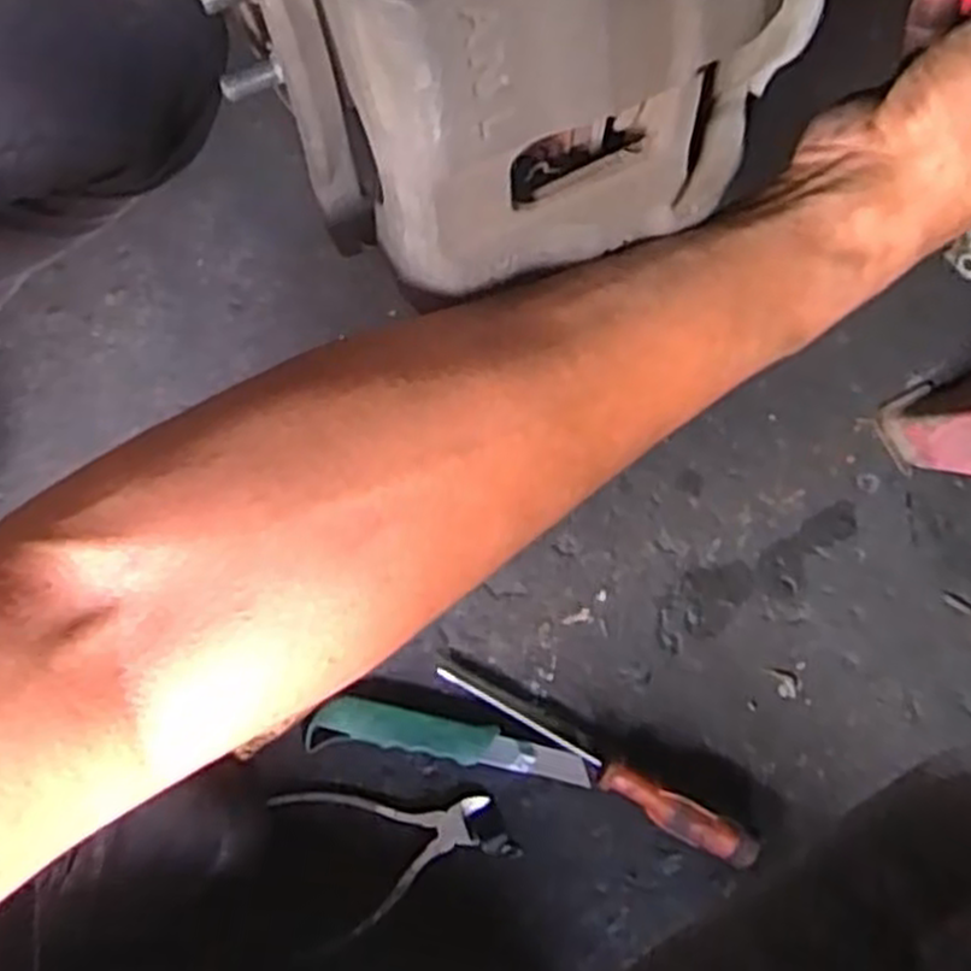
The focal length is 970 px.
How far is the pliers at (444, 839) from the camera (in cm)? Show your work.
Opposite edges: (269, 808), (497, 808)
Physical span across the view ≈ 14.9 cm
Span in the image = 497 - 269 = 228 px
Depth = focal length · physical span / span in the image = 970 · 14.9 / 228 = 63.4 cm
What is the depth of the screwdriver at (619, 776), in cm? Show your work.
Opposite edges: (437, 670), (757, 860)
Physical span across the view ≈ 24.3 cm
Span in the image = √((757 - 437)² + (860 - 670)²) = 372 px
Depth = focal length · physical span / span in the image = 970 · 24.3 / 372 = 63.4 cm
